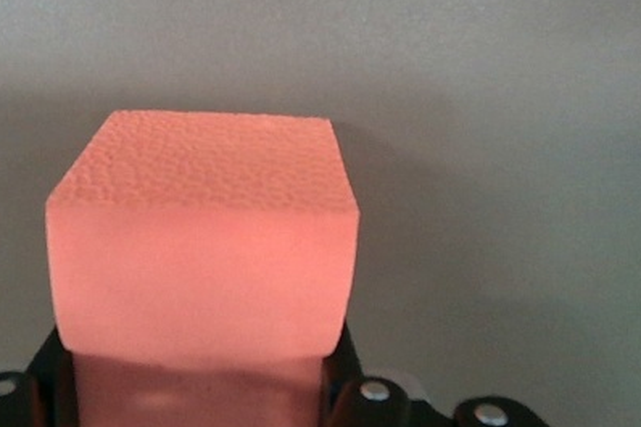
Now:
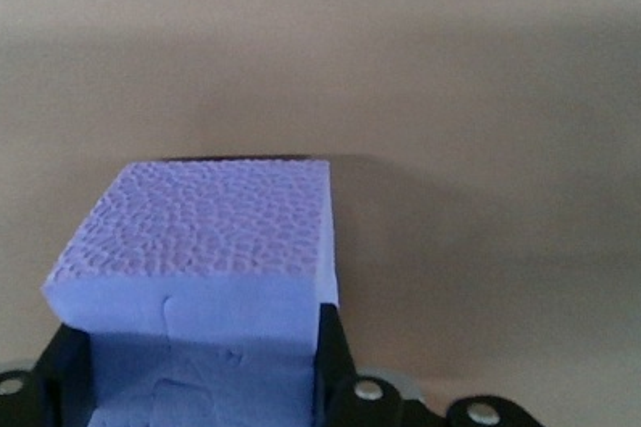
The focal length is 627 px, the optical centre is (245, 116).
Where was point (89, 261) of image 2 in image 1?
moved
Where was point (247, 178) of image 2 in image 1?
moved
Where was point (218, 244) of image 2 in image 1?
moved
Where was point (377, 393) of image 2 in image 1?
on the gripper
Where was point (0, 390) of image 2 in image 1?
on the gripper
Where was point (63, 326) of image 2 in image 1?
on the gripper
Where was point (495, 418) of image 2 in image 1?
on the gripper
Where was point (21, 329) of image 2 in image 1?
out of view
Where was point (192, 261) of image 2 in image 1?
moved
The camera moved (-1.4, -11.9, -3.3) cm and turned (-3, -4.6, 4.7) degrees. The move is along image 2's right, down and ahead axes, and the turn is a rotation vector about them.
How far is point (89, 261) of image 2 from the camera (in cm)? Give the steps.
Match in image 1: it moved, so can't triangulate
Depth by eye: about 13.2 cm
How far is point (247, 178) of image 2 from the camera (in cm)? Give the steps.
Match in image 1: it moved, so can't triangulate
Depth by eye: about 16.5 cm
